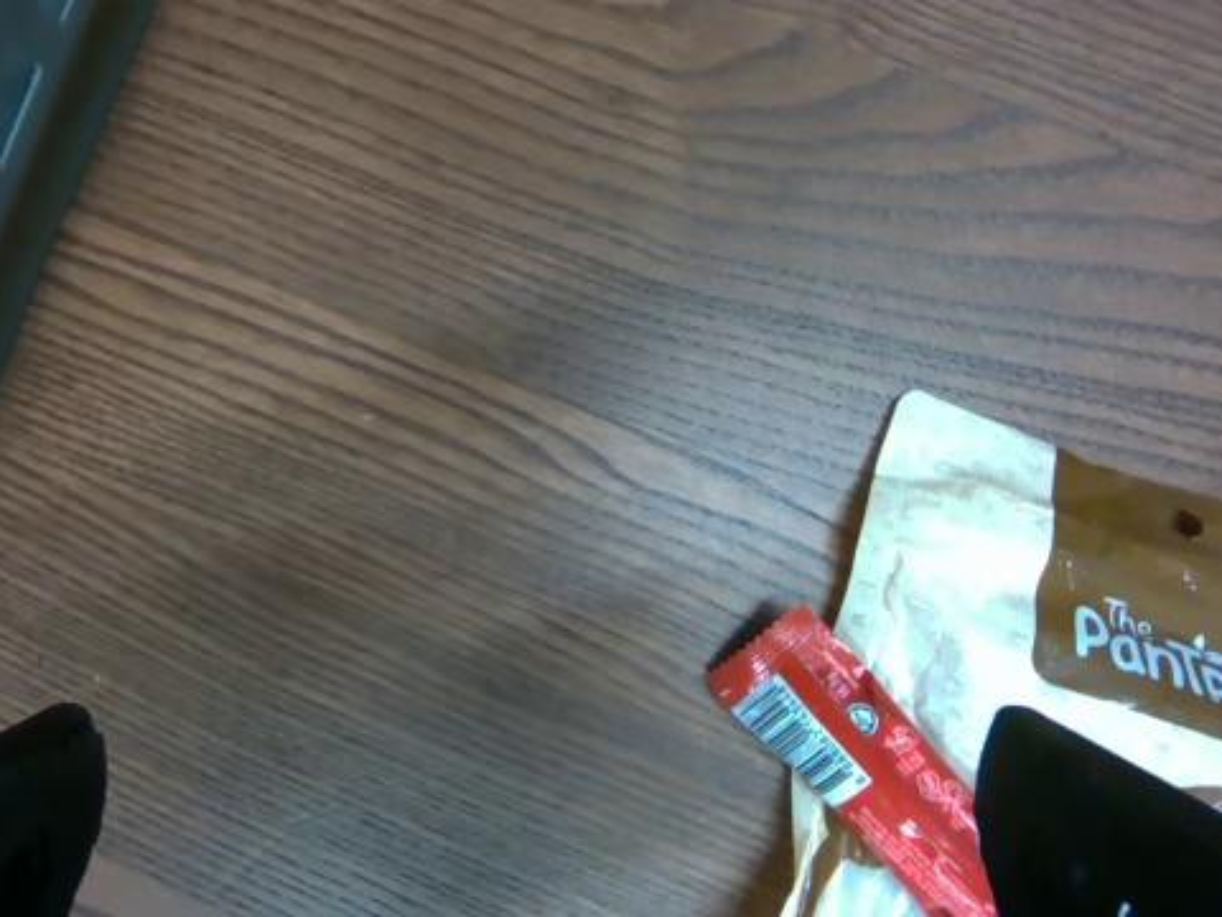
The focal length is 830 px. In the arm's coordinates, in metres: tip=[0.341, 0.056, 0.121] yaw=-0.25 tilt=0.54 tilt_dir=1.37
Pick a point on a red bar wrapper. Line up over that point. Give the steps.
Red bar wrapper: pixel (795, 686)
Spot straight below the gripper: (537, 625)
Error right in the picture ≈ 0.065 m
Error up in the picture ≈ -0.012 m
Picture right, in the arm's axes = (cos(yaw), sin(yaw)) = (cos(-0.25), sin(-0.25)) = (0.969, -0.247)
Picture up, in the arm's axes = (-sin(yaw), cos(yaw)) = (0.247, 0.969)
Move = error right * picture right + error up * picture up = 0.065 * (0.969, -0.247) + (-0.012) * (0.247, 0.969) = (0.060, -0.028) m
Target = tip + move = (0.341, 0.056) + (0.060, -0.028) = (0.401, 0.028) m
Length of the move = sqrt(0.060^2 + (-0.028)^2) = 0.066 m
Lined up to begin with (within 0.02 m)? 0.066 >= 0.02, so no
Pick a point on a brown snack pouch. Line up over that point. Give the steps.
Brown snack pouch: pixel (1073, 589)
Spot straight below the gripper: (537, 625)
Error right in the picture ≈ 0.134 m
Error up in the picture ≈ 0.013 m
Picture right, in the arm's axes = (cos(yaw), sin(yaw)) = (cos(-0.25), sin(-0.25)) = (0.969, -0.247)
Picture up, in the arm's axes = (-sin(yaw), cos(yaw)) = (0.247, 0.969)
Move = error right * picture right + error up * picture up = 0.134 * (0.969, -0.247) + 0.013 * (0.247, 0.969) = (0.133, -0.021) m
Target = tip + move = (0.341, 0.056) + (0.133, -0.021) = (0.474, 0.035) m
Length of the move = sqrt(0.133^2 + (-0.021)^2) = 0.135 m
Lined up to begin with (within 0.02 m)? 0.135 >= 0.02, so no
